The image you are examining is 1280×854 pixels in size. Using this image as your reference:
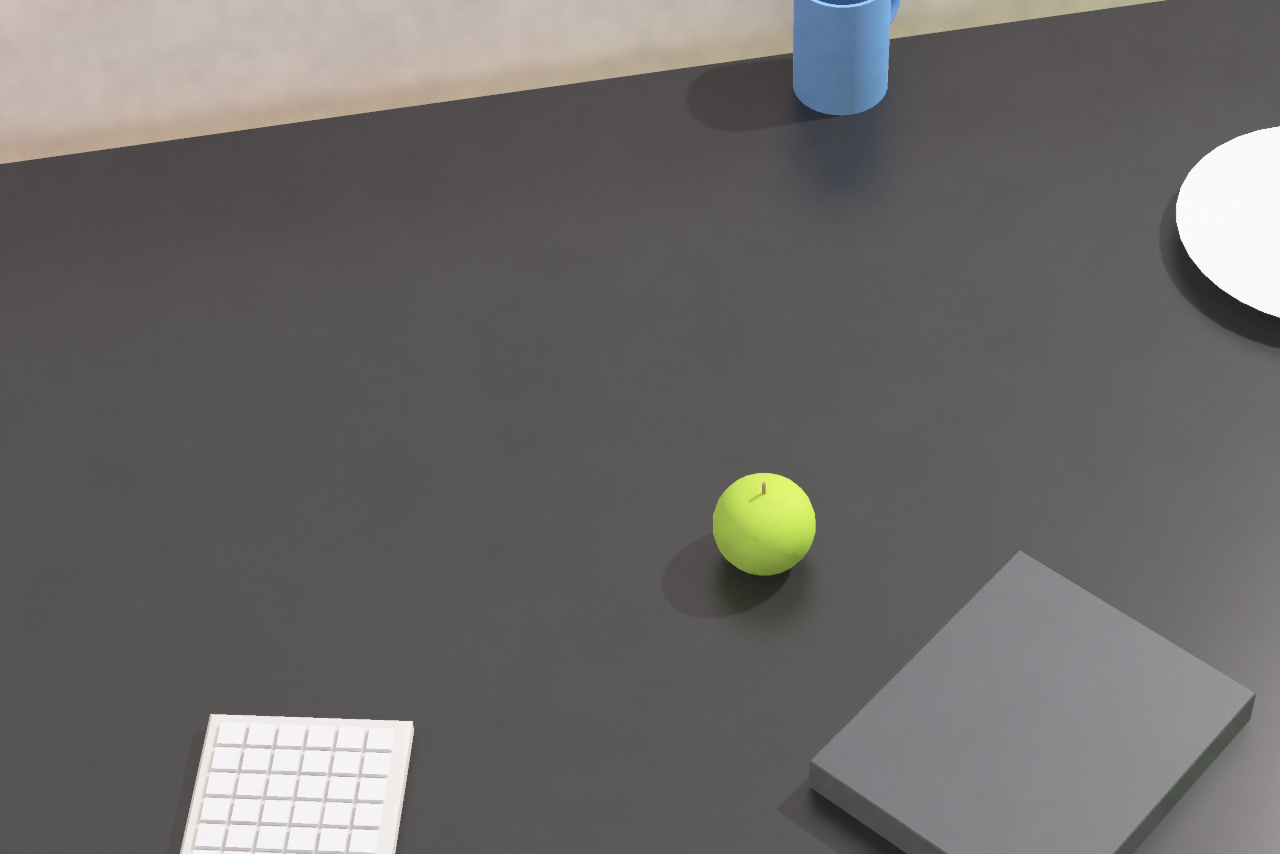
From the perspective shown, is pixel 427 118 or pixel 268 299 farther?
pixel 427 118

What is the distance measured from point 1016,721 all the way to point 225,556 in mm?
542

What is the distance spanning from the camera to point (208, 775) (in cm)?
165.7

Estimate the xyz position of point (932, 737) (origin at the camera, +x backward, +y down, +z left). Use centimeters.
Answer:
(-163.8, 19.1, -18.0)

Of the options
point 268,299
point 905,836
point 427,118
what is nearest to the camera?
point 905,836

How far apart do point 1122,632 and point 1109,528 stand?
11.3cm

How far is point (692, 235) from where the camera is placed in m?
1.985

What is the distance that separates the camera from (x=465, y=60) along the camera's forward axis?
2.122 metres

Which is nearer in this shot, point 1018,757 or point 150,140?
point 1018,757

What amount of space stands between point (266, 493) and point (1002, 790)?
0.553 meters

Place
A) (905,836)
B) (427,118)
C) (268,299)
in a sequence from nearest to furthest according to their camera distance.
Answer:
(905,836), (268,299), (427,118)

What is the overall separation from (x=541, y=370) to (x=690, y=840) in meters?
0.411

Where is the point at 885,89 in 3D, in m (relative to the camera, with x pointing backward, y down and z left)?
(-2.079, -0.264, -0.192)

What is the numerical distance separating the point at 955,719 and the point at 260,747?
17.13 inches

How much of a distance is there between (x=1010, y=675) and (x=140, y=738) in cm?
55.4

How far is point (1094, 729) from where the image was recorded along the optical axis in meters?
1.637

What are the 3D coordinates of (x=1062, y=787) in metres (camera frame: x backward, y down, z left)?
(-1.610, 0.218, -0.256)

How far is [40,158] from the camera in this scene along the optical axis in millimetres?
2070

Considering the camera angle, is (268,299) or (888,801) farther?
(268,299)

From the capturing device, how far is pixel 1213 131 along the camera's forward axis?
2.040 meters

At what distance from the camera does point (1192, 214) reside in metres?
1.955

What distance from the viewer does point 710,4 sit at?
212.3 cm

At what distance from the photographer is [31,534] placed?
1813 mm
